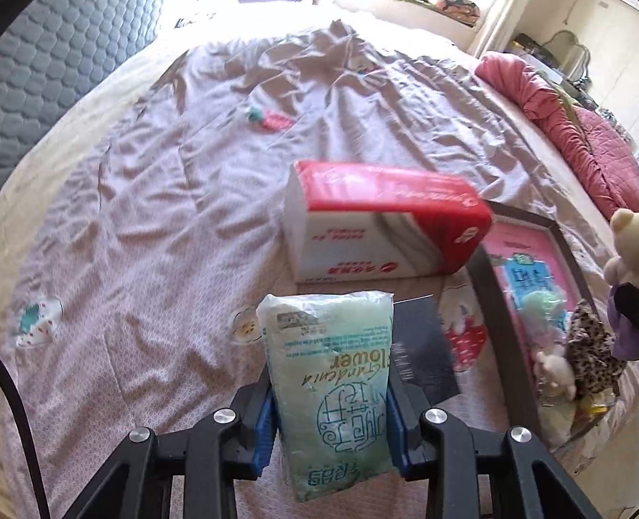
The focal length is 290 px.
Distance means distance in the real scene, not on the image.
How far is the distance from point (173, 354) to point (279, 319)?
0.14 metres

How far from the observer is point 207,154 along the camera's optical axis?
0.32 m

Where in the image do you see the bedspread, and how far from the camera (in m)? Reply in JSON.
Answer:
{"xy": [155, 201], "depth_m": 0.263}

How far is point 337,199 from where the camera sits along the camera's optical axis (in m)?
0.20

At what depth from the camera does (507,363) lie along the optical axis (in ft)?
0.74

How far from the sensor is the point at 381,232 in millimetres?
215

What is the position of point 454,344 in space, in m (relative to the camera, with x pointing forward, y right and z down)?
(0.247, 0.128, 0.079)

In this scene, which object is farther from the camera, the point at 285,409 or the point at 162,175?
the point at 162,175

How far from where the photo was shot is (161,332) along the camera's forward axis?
0.20 m

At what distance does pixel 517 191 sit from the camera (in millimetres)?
378

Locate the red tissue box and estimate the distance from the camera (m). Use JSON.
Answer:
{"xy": [382, 220], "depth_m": 0.208}

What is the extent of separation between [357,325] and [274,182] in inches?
9.88

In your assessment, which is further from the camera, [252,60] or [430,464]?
[252,60]

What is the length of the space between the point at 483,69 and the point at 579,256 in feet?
3.13

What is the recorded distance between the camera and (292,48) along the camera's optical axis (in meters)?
0.47

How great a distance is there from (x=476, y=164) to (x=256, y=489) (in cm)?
52.8

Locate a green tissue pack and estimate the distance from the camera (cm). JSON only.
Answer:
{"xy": [335, 391], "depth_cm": 8.6}

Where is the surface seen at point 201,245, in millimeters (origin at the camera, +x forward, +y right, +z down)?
(245, -105, -14)

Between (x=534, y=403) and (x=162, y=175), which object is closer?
(x=534, y=403)

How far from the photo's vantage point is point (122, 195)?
9.76 inches
